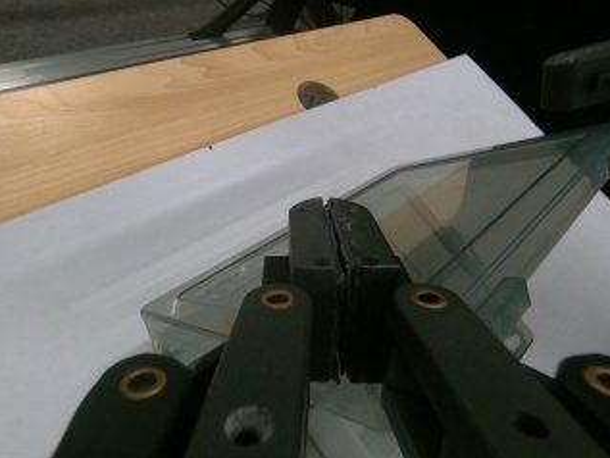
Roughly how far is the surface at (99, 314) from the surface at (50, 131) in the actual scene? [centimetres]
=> 13.9 centimetres
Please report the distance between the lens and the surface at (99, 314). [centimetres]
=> 20.9 centimetres
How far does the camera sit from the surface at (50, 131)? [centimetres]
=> 26.8 centimetres
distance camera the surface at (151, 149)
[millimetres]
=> 295 millimetres
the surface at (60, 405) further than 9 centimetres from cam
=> yep
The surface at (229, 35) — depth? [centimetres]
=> 139.6 centimetres
